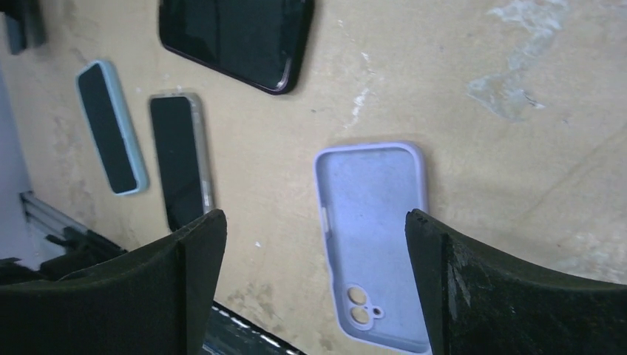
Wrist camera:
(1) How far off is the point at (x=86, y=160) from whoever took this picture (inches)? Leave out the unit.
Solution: 17.7
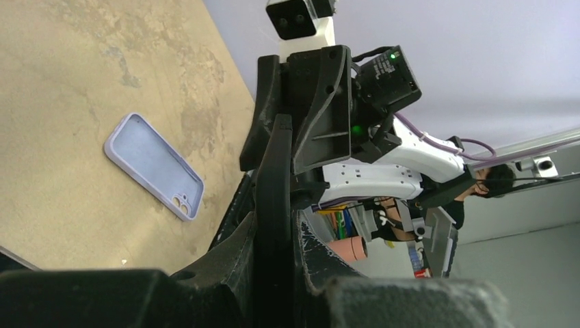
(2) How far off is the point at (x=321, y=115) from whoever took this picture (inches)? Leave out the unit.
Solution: 9.5
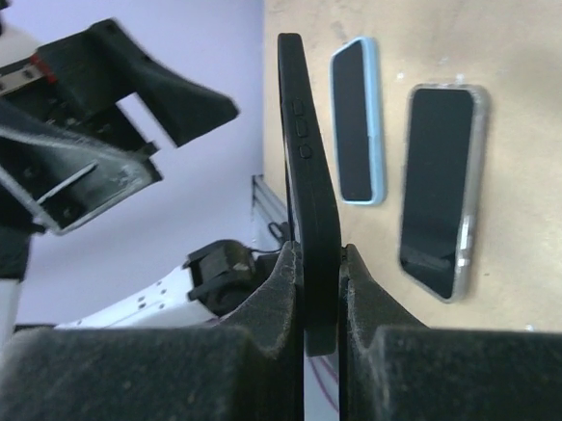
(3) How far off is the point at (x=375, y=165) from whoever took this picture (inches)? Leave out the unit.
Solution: 14.4
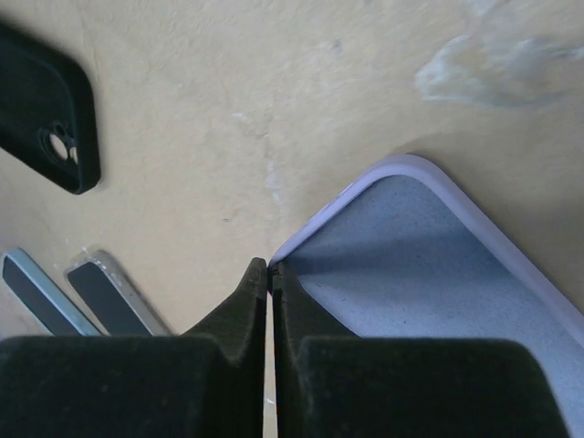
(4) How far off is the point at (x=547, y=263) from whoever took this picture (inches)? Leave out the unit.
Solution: 4.6
